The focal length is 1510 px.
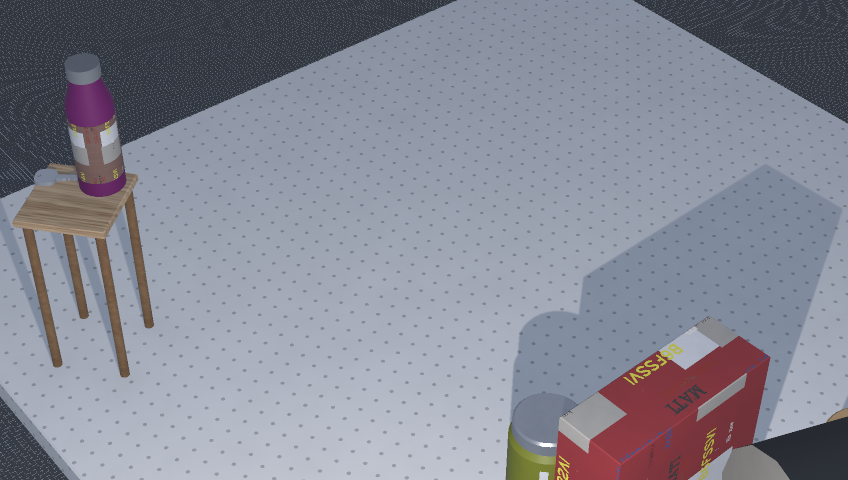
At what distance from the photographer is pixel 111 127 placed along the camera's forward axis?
4.405 ft

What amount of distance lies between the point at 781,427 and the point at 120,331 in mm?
629

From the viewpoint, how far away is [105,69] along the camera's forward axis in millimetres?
3479

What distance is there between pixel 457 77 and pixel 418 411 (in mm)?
562

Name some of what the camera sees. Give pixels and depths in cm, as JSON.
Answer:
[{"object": "jar", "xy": [535, 436], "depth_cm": 121.3}, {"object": "key", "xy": [51, 177], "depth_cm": 139.6}]

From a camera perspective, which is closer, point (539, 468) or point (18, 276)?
point (539, 468)

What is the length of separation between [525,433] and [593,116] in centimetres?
66.6

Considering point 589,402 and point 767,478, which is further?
point 589,402

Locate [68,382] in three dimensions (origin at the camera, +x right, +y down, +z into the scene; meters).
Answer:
(-0.344, 0.138, 1.462)

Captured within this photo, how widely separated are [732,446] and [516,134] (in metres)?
0.635

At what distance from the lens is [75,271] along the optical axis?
1.489 metres

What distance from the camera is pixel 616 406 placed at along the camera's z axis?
1.142 m

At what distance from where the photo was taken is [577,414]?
1.136 metres

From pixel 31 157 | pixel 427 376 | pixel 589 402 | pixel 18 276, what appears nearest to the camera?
pixel 589 402

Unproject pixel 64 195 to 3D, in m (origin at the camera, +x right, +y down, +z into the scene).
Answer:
(-0.329, -0.041, 1.381)

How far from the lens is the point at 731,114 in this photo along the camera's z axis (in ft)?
5.906

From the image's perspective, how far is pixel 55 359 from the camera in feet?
4.824

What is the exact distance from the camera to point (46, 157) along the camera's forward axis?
3224 mm
